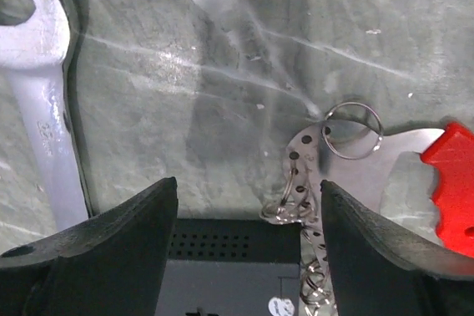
Sliding the red grip straight sideways out of the frame, which way is the shorter trip, right or left? Answer in JSON.
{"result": "right"}
Would shoving the red grip rightward bring it closer to the middle of the picture? Answer in JSON.
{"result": "no"}
